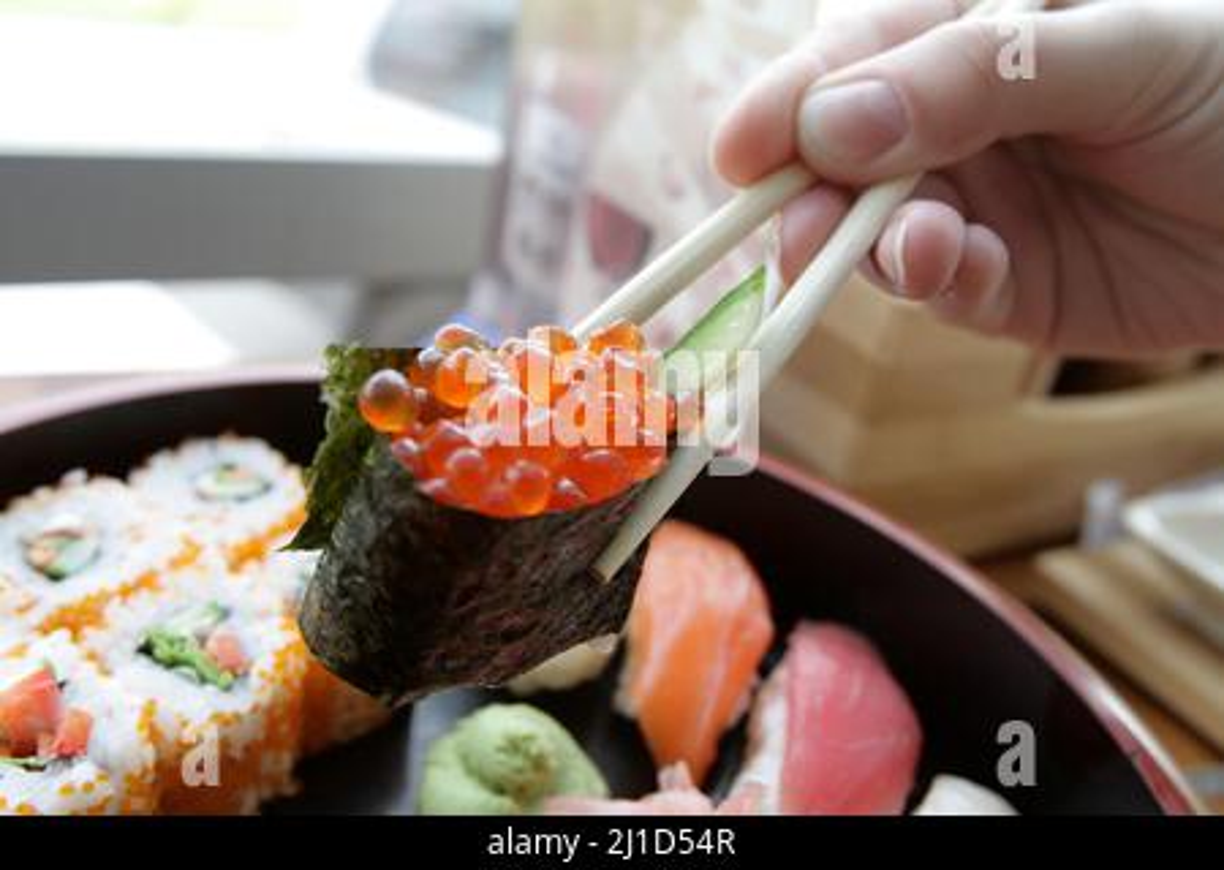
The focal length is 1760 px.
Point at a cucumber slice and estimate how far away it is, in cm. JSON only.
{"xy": [719, 333], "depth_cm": 21.4}
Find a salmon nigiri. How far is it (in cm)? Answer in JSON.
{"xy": [692, 645], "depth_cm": 29.5}
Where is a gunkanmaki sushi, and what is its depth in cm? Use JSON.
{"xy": [488, 496], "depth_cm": 18.2}
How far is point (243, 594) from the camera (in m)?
0.278
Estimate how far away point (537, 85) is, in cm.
37.1
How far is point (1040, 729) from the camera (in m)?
0.269
